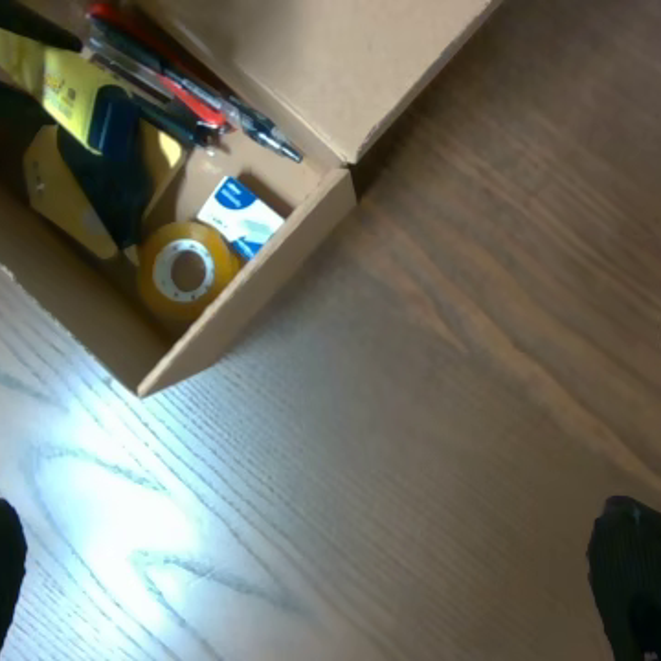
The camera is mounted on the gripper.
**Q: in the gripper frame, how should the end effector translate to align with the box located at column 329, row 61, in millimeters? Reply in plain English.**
Move 11 mm to the right and 69 mm up to align with the box.

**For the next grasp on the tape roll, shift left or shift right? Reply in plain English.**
Left, as far as I can tell.

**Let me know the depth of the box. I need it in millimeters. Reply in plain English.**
Its depth is about 236 mm.

